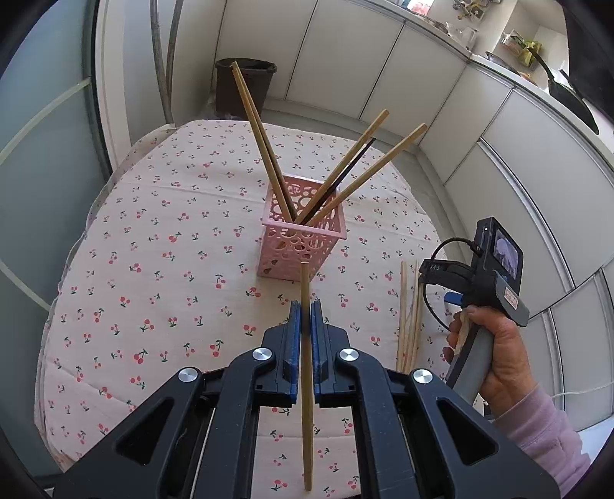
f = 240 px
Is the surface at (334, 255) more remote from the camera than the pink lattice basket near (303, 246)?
Yes.
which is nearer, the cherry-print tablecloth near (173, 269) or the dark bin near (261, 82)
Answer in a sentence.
Of the cherry-print tablecloth near (173, 269) and the dark bin near (261, 82), the shallower in depth is the cherry-print tablecloth.
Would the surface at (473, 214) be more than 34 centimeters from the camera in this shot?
Yes.
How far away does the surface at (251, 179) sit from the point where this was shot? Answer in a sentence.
Looking through the camera, the surface at (251, 179) is about 36.2 centimeters away.
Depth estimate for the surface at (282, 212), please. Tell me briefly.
The depth of the surface at (282, 212) is 23.5 centimeters.
